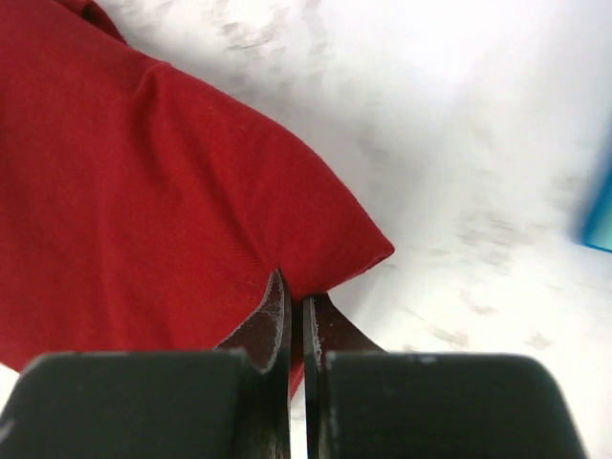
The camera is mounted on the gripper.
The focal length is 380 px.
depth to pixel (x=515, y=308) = 21 cm
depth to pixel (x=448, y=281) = 21 cm
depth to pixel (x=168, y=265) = 19 cm
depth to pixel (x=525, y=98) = 19 cm
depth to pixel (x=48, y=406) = 3 cm
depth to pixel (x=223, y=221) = 16 cm
